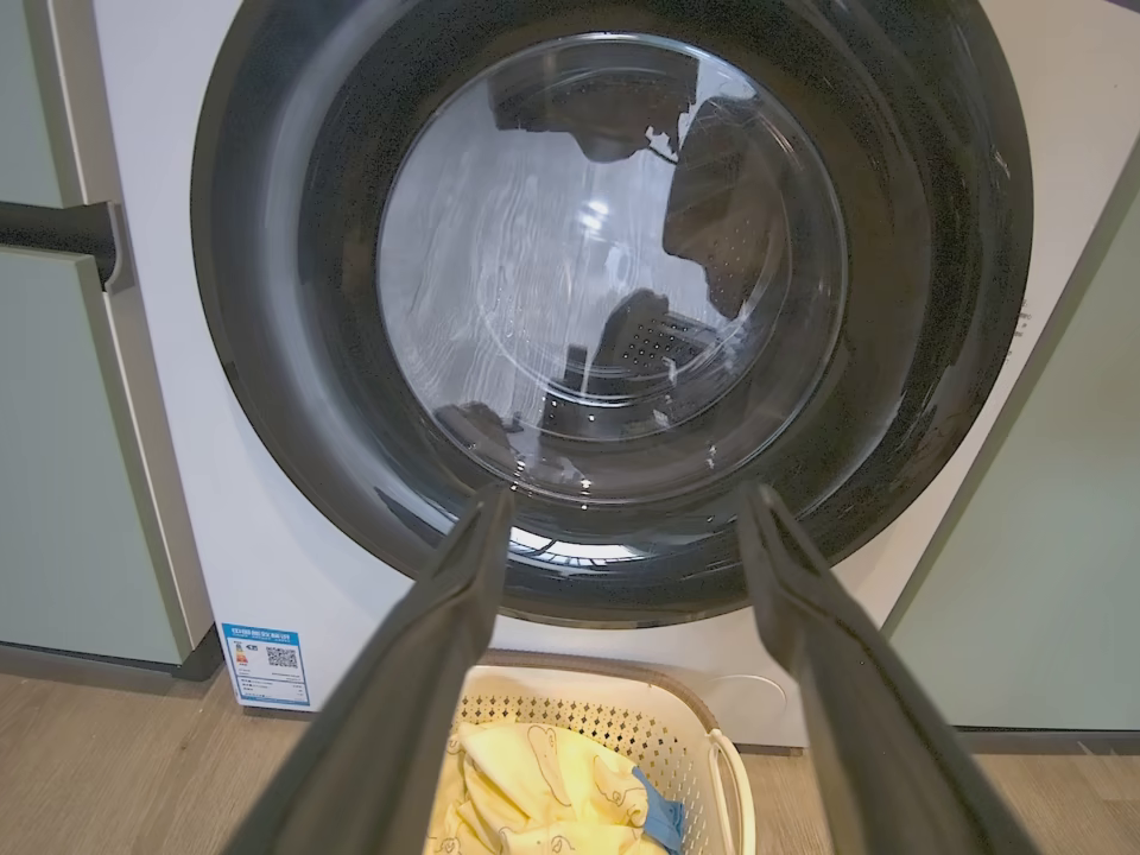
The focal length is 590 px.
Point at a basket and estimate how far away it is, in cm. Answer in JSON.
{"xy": [605, 698], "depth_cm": 52.9}
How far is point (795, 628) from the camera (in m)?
0.074
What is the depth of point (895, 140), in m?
0.302
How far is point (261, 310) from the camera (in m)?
0.336
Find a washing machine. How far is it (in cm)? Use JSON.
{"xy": [614, 257], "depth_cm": 36.9}
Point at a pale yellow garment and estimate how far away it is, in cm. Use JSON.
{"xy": [540, 793], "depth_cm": 44.2}
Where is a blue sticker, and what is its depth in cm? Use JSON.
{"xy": [261, 648], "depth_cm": 51.4}
